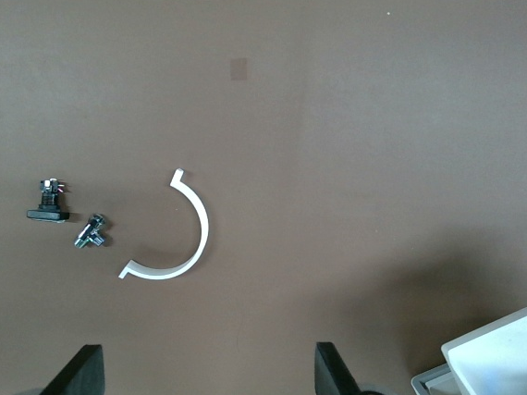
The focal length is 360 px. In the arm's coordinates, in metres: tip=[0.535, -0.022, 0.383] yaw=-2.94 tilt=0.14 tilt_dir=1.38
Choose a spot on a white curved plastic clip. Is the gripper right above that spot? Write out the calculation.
White curved plastic clip: at (133, 267)
Going straight down, the gripper lands at: (241, 200)
Error right in the picture ≈ -0.172 m
Error up in the picture ≈ -0.105 m
Picture right, in the arm's axes = (cos(yaw), sin(yaw)) = (cos(-2.94), sin(-2.94)) = (-0.980, -0.200)
Picture up, in the arm's axes = (-sin(yaw), cos(yaw)) = (0.200, -0.980)
Move = error right × picture right + error up × picture up = -0.172 × (-0.980, -0.200) + (-0.105) × (0.200, -0.980) = (0.148, 0.137) m
Goal = tip + move = (0.535, -0.022) + (0.148, 0.137) = (0.683, 0.115) m
Length of the move = √(0.148² + 0.137²) = 0.202 m
Lined up (within 0.02 m)? 0.202 ≥ 0.02, so no
